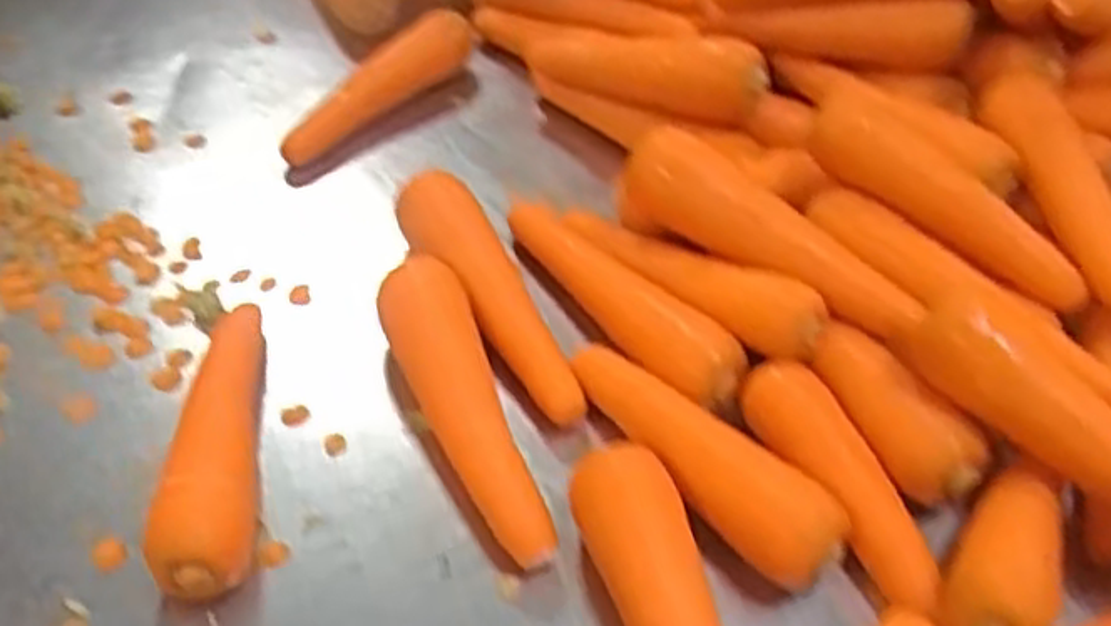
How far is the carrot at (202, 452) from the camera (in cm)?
53.6
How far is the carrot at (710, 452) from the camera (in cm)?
53.6
